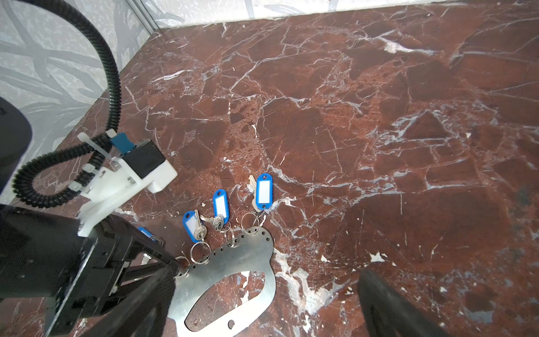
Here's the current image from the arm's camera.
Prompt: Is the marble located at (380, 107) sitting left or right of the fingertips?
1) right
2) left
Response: 1) right

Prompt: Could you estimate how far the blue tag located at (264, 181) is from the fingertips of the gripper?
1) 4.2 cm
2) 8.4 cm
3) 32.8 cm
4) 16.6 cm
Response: 4) 16.6 cm

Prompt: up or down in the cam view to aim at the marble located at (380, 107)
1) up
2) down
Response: 1) up

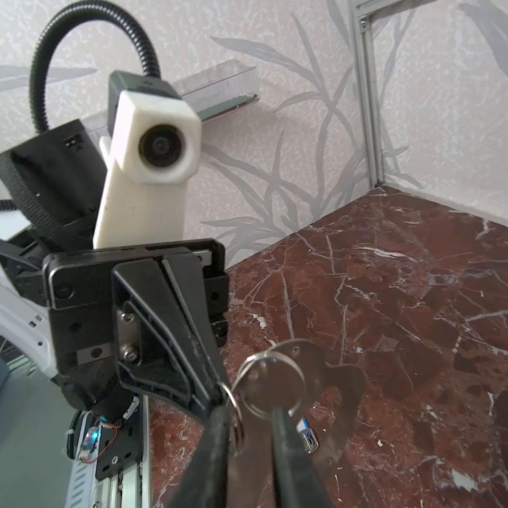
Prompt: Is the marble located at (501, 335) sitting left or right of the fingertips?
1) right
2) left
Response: 1) right

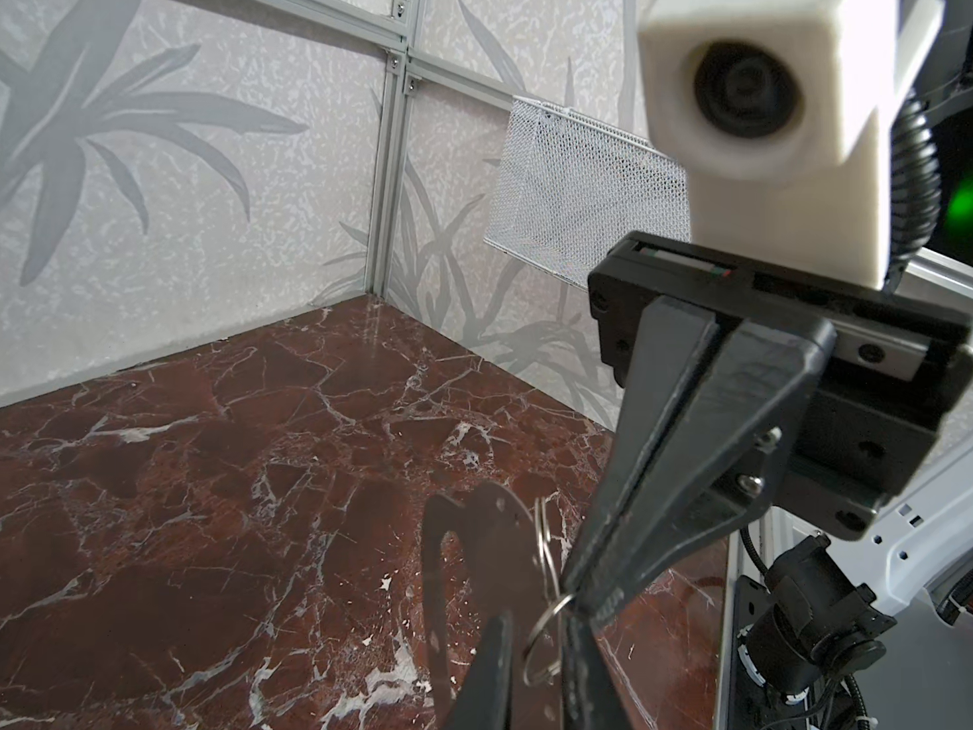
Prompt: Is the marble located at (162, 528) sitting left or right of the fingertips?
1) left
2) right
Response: 1) left

